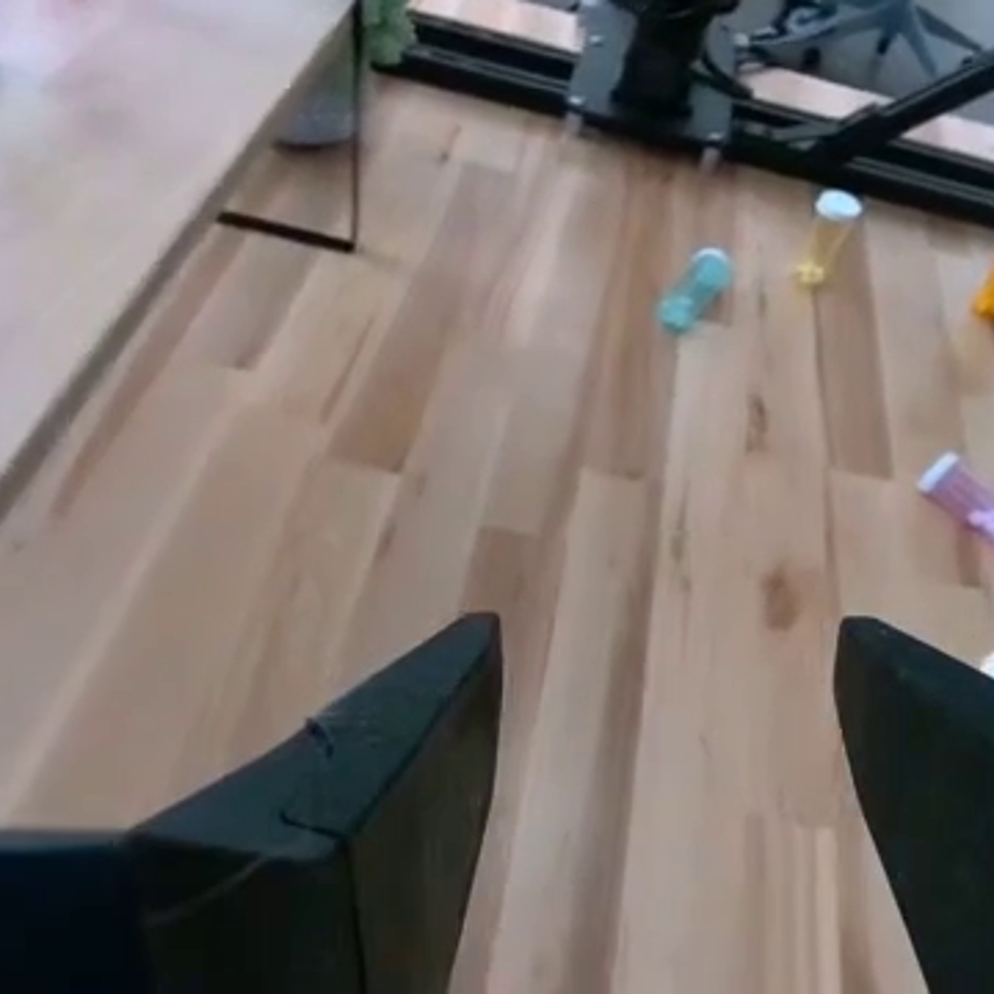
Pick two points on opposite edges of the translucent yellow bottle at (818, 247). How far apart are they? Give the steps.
Actual size ≈ 6.3 cm
Endpoints: (801, 282), (846, 193)
Size in the image = √((846 - 801)² + (282 - 193)²) = 100 px
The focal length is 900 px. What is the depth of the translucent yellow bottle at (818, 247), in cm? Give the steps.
Depth = focal length × actual size / size in the image = 900 × 6.3 / 100 = 56.7 cm
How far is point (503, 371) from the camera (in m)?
0.50
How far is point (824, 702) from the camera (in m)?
0.41
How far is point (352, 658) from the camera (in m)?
0.38
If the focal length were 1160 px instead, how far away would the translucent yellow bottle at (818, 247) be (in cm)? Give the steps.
Depth = focal length × actual size / size in the image = 1160 × 6.3 / 100 = 73.1 cm
